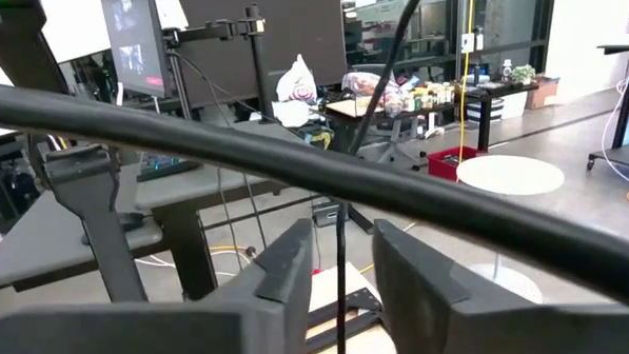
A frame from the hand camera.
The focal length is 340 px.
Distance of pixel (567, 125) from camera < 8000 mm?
Yes.
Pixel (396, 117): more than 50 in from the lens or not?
Yes.
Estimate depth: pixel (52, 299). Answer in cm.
199.4 cm.
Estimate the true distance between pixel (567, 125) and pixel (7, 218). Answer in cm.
538.9 cm.
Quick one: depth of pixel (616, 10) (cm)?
386.6 cm.
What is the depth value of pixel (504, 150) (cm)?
335.5 cm.
